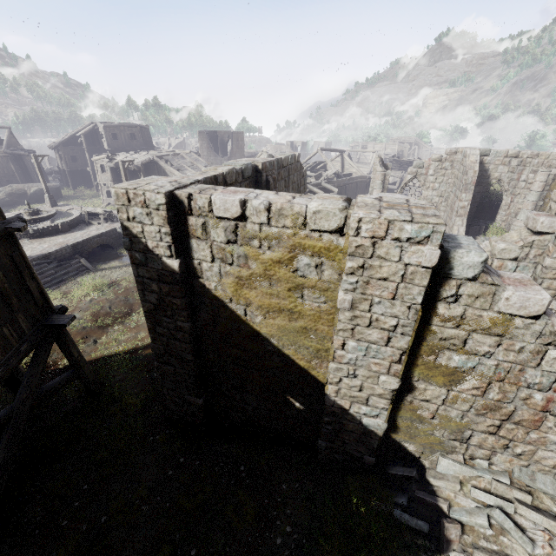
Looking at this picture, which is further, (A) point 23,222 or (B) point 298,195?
(A) point 23,222

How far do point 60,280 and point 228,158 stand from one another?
38.4 meters

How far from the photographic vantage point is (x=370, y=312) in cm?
482

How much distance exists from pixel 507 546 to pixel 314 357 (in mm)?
4785

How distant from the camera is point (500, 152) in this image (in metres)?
18.5

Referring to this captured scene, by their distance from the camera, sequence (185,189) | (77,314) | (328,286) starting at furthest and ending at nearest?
(77,314), (185,189), (328,286)

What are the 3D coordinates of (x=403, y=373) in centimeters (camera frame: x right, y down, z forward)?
(250, 189, 554)

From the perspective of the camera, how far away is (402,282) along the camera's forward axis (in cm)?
441

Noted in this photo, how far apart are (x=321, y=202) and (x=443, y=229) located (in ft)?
6.00

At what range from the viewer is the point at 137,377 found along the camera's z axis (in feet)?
36.8

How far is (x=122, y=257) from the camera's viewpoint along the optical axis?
21.1m

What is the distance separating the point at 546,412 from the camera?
505 centimetres

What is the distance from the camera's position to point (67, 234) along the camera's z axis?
21.1m

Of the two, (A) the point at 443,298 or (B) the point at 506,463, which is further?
(B) the point at 506,463

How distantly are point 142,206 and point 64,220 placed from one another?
21.5 meters

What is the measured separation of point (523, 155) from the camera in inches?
719

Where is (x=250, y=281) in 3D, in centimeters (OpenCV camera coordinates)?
(-56, 6, 571)

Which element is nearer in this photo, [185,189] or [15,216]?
[185,189]

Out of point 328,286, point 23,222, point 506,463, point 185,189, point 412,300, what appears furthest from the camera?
point 23,222

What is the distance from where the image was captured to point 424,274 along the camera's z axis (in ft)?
13.9

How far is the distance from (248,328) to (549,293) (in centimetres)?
907

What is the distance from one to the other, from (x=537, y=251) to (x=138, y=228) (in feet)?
35.7

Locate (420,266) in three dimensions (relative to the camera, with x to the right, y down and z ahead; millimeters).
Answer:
(2150, -177, 4207)
